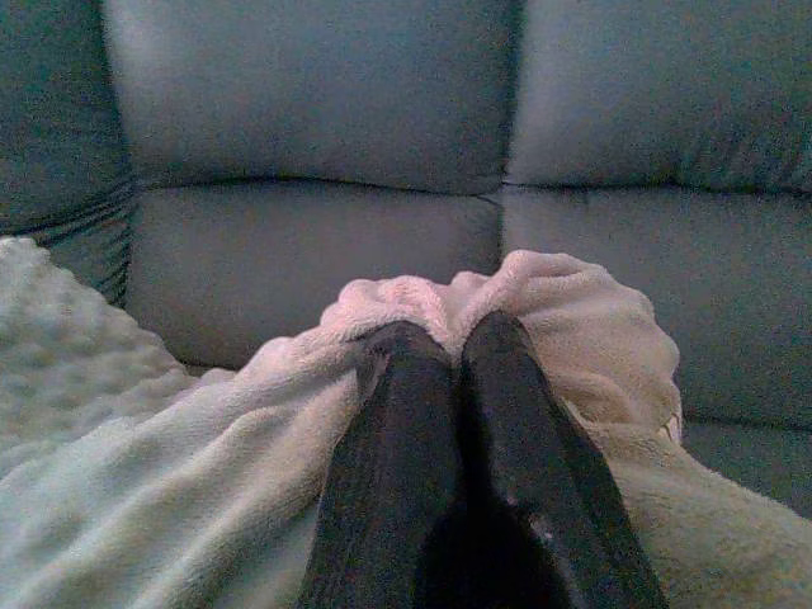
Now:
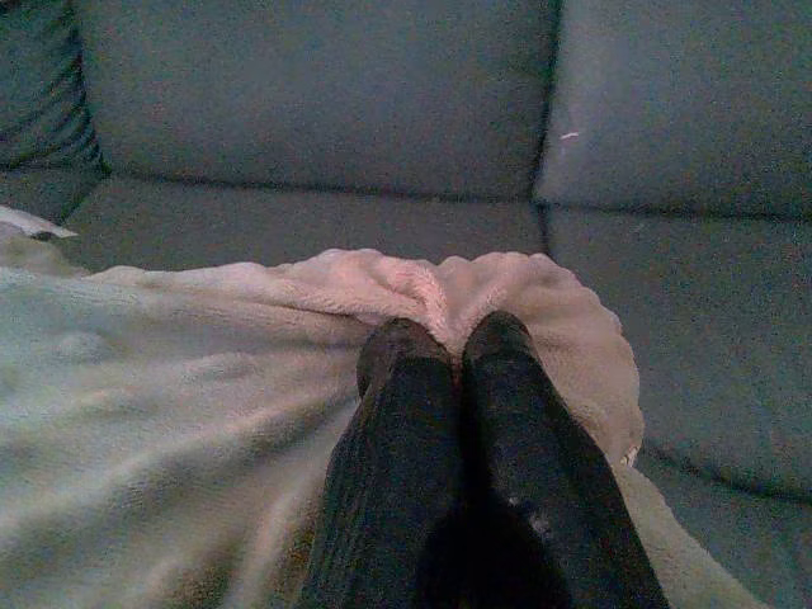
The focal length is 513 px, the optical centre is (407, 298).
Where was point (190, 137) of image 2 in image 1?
[201, 326]
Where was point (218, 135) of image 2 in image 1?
[224, 325]
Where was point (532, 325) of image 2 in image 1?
moved
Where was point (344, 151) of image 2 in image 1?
hidden
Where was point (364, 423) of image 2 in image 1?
on the gripper
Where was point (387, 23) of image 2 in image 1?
[364, 250]
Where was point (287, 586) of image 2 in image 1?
on the gripper
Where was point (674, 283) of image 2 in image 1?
hidden
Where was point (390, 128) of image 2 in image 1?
hidden
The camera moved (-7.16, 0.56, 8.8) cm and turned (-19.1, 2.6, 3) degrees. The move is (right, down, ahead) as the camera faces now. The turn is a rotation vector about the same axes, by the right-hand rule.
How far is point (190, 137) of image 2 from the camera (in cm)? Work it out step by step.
Same point in image 1: (201, 326)
Lens distortion: small
With the camera's turn undone = (201, 326) rotated by (19.1, -2.6, -3) degrees = (163, 162)
Disparity in x = 163 - 190 = -27 px
Pixels from centre = 163 - 407 = -244 px
Depth = (focal length · move right - pixels from centre · move ahead) / disparity = (513 · (-7.16) - (-244) · 8.8) / (-27) = (-3673.08 - (-2147.2)) / (-27) = -1525.88 / (-27) = 56.5 cm
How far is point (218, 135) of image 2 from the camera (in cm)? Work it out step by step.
Same point in image 1: (224, 325)
Lens distortion: small
With the camera's turn undone = (224, 325) rotated by (19.1, -2.6, -3) degrees = (187, 160)
Disparity in x = 187 - 218 = -31 px
Pixels from centre = 187 - 407 = -220 px
Depth = (focal length · move right - pixels from centre · move ahead) / disparity = (513 · (-7.16) - (-220) · 8.8) / (-31) = (-3673.08 - (-1936)) / (-31) = -1737.08 / (-31) = 56.0 cm
